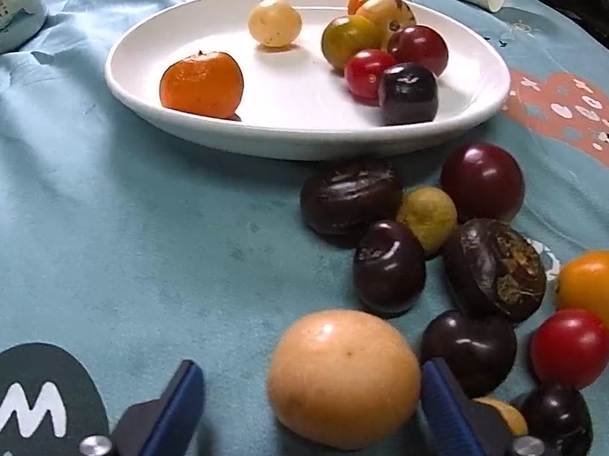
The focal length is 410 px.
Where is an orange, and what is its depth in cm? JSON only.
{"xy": [204, 84], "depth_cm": 18.1}
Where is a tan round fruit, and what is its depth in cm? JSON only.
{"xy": [275, 24], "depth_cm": 25.3}
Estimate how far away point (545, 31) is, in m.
0.366
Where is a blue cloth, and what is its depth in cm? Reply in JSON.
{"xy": [41, 214], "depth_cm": 17.0}
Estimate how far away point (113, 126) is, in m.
0.215
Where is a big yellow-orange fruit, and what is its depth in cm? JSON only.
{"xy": [345, 377], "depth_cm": 9.8}
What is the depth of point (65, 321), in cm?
13.8
